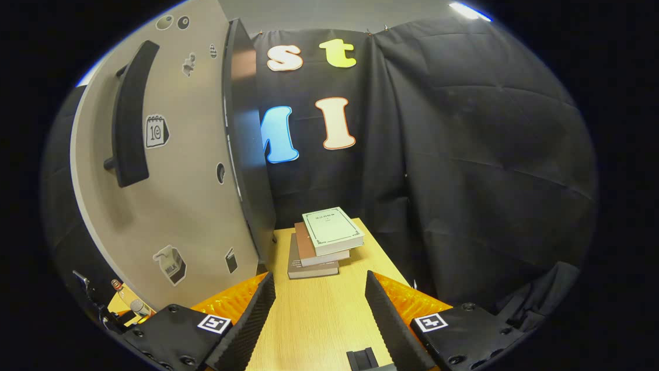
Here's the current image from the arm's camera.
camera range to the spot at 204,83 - 21.8 centimeters
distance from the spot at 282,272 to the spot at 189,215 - 43.5 centimeters
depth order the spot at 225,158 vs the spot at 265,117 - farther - the spot at 265,117
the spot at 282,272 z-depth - 51.8 centimeters
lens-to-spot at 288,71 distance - 70.8 centimeters
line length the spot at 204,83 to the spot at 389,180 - 80.2 centimeters
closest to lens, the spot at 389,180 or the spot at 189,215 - the spot at 189,215
